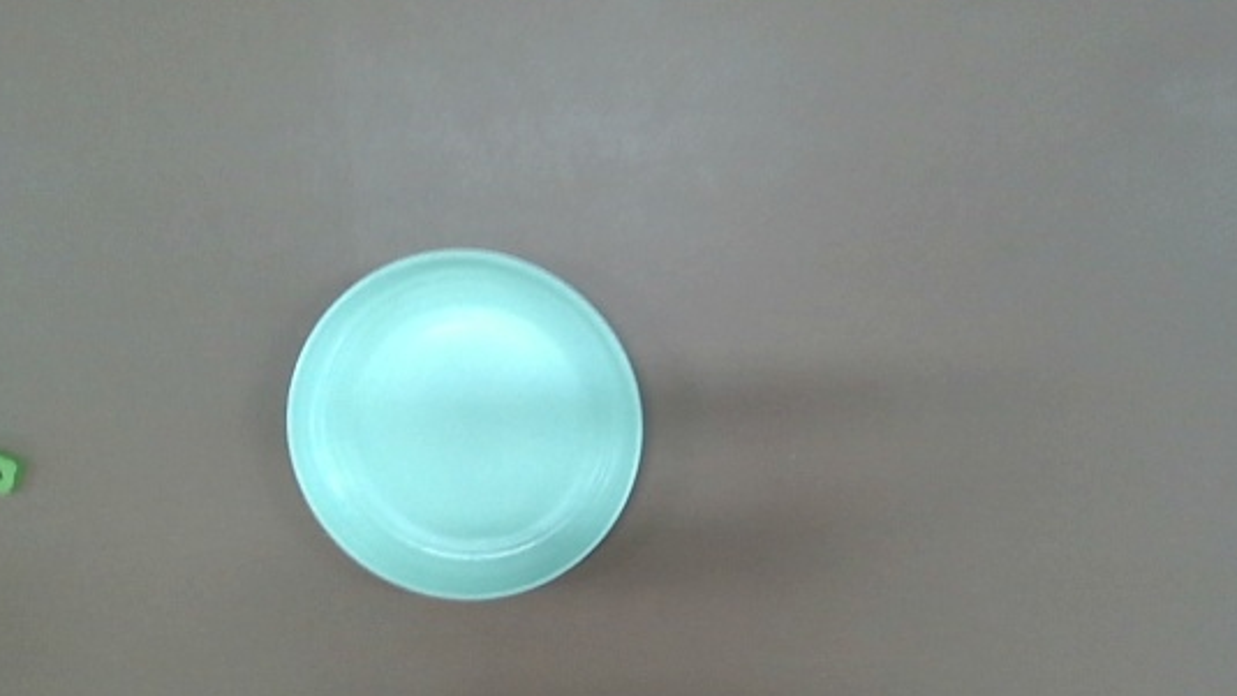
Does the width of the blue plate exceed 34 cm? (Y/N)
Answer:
N.
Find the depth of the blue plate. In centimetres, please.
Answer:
51.7 cm.
